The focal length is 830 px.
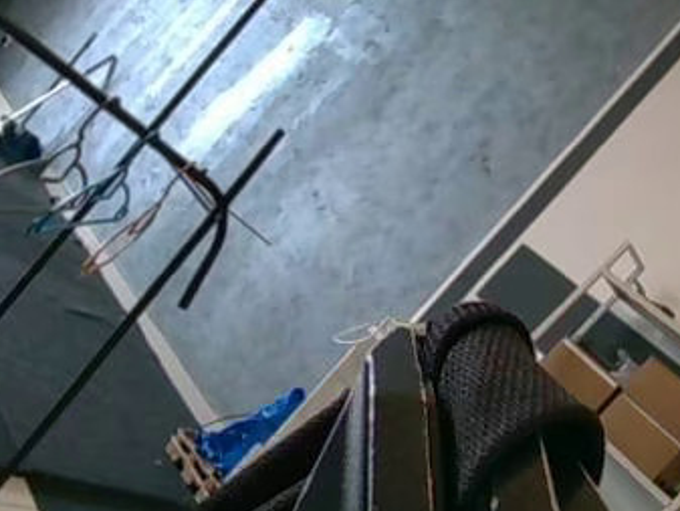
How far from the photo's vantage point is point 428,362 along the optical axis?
9.1 cm

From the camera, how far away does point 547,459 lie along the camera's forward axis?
0.253ft

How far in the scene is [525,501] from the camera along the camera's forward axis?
70 mm

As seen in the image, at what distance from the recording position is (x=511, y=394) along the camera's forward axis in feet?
0.262

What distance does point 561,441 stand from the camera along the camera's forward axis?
0.080 metres

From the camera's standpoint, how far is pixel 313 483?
0.078 metres

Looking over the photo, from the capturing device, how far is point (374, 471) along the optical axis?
7.3 cm
